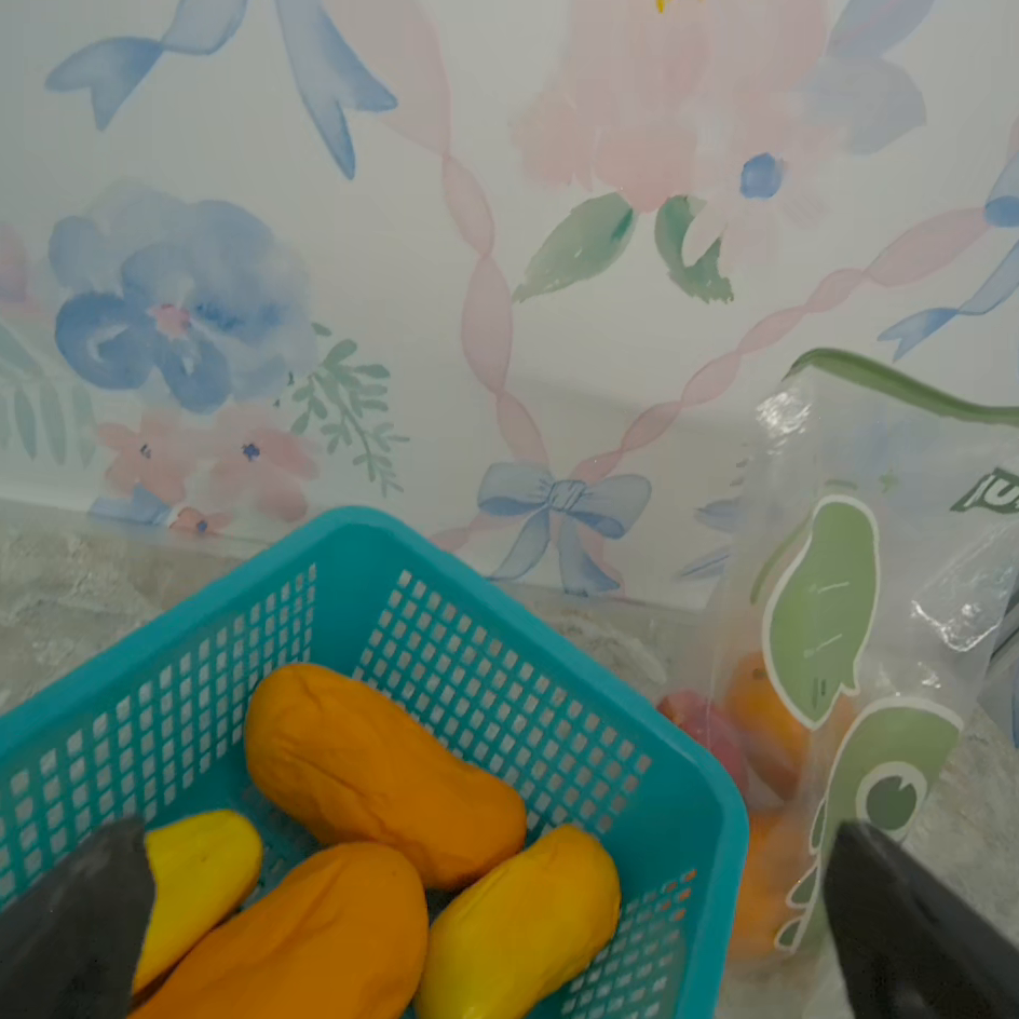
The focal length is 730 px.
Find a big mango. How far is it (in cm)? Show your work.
Position in the image: (352, 768)
Opposite edges: (252, 695), (490, 868)
Apparent span = √((490 - 252)² + (868 - 695)²) = 294 px
Actual span ≈ 14.0 cm
Depth = focal length × actual span / apparent span = 730 × 14.0 / 294 = 34.8 cm
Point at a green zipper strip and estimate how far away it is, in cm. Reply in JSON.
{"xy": [848, 367], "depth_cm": 34.1}
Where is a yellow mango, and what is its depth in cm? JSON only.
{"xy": [525, 929], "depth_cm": 32.3}
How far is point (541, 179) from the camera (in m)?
0.441
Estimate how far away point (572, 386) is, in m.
0.523
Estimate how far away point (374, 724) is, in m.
0.357
